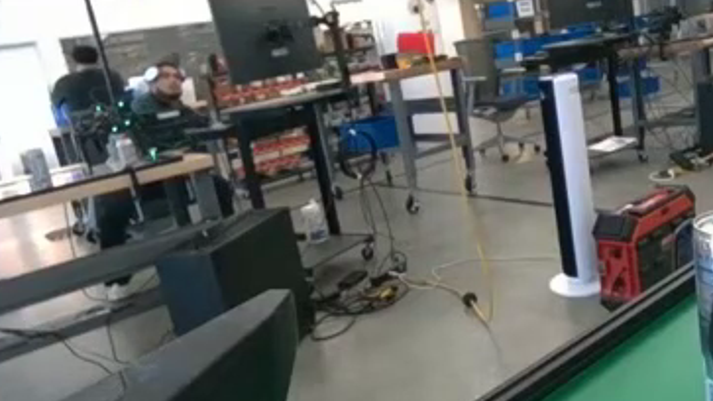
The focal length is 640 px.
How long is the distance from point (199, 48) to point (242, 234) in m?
2.491

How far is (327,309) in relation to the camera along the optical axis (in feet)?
9.016

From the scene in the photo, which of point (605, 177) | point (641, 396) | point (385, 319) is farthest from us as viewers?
point (605, 177)

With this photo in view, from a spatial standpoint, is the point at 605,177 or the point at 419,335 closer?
the point at 419,335

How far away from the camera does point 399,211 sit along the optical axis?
13.130ft

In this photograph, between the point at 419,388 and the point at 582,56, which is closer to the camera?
the point at 419,388

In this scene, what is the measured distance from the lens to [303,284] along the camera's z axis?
2592 millimetres

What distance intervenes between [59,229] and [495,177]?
108.52 inches

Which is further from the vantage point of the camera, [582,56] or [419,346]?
[582,56]

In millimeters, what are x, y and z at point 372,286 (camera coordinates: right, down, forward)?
(81, 379, 2837)

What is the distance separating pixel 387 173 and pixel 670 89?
2284 millimetres

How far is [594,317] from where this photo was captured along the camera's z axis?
6.966 ft

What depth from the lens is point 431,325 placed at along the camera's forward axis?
2.364 m

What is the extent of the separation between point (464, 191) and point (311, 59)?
4.416 ft

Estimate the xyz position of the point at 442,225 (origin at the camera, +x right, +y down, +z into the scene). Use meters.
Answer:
(0.495, 0.139, 3.541)

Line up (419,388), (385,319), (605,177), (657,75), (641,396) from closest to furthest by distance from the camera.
(641,396) < (419,388) < (385,319) < (605,177) < (657,75)

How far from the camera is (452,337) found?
2.230 meters

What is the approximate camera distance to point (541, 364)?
477 millimetres

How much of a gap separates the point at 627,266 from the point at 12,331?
2327 millimetres

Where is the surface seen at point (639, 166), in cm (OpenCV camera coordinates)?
(173.0, -21.1, 368.4)

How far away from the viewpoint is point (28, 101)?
4153 millimetres

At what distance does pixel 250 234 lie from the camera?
2.291 m

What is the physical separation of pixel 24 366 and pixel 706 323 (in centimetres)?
278.4
